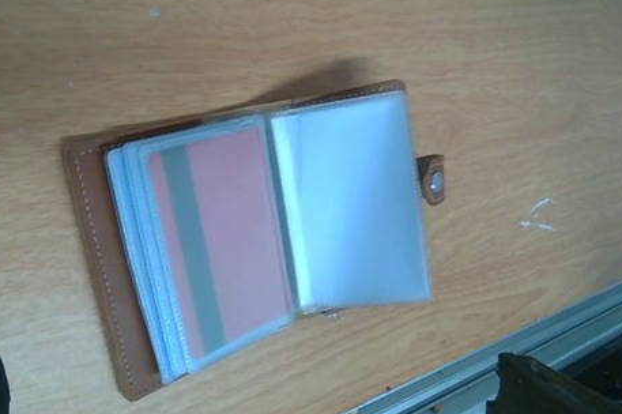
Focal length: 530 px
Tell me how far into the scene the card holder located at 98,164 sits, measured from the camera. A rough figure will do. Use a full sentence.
From the viewpoint of this photo, the card holder located at 98,164 is 0.20 meters away.
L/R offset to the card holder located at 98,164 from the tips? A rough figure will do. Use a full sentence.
To line the gripper up with the card holder located at 98,164, it needs to move 0.06 meters left.
